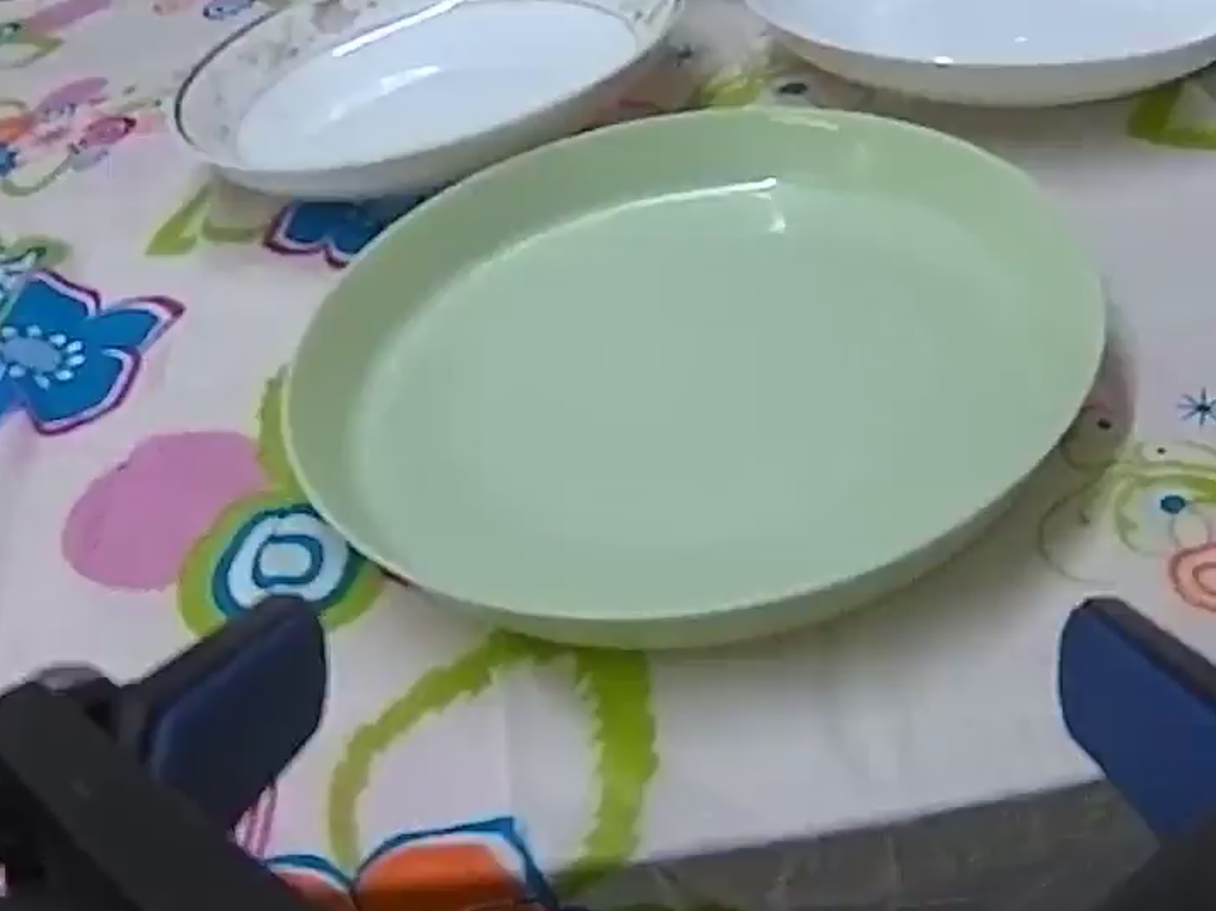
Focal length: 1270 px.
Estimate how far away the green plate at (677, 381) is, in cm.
26.8
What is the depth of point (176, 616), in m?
0.24
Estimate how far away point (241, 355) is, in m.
0.32
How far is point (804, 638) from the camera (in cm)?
22.1
